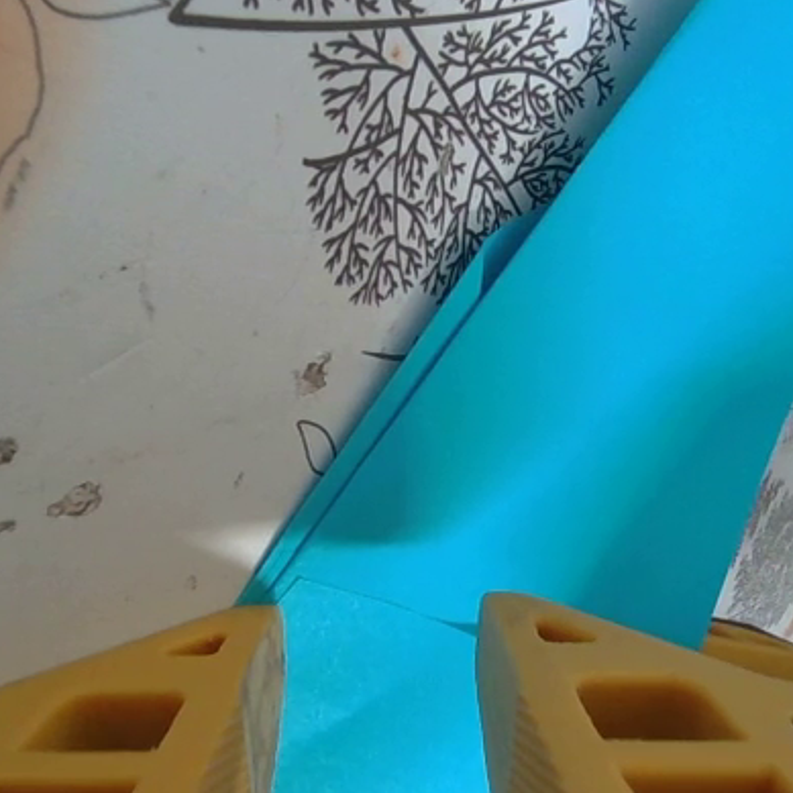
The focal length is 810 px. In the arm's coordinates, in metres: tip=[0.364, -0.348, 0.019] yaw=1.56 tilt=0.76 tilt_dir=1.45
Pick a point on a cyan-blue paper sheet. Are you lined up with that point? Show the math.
Cyan-blue paper sheet: at (565, 447)
Where the gripper would land if it went straight down: (336, 602)
Error right in the image ≈ 0.041 m
Error up in the image ≈ 0.003 m
Image right, in the arm's axes = (cos(yaw), sin(yaw)) = (cos(1.56), sin(1.56)) = (0.011, 1.000)
Image up, in the arm's axes = (-sin(yaw), cos(yaw)) = (-1.000, 0.011)
Move = error right × image right + error up × image up = 0.041 × (0.011, 1.000) + 0.003 × (-1.000, 0.011) = (-0.003, 0.041) m
Goal = tip + move = (0.364, -0.348) + (-0.003, 0.041) = (0.361, -0.307) m
Length of the move = √((-0.003)² + 0.041²) = 0.041 m
Lined up (within 0.02 m)? 0.041 ≥ 0.02, so no
